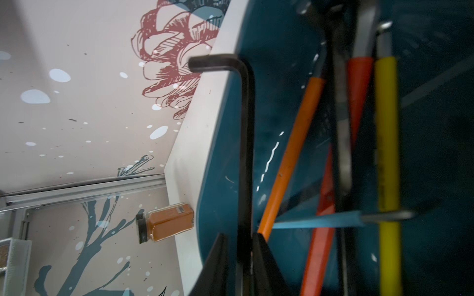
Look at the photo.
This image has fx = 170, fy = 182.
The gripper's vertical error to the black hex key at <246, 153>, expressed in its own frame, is 0.04 meters up.
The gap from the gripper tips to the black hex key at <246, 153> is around 0.05 meters.
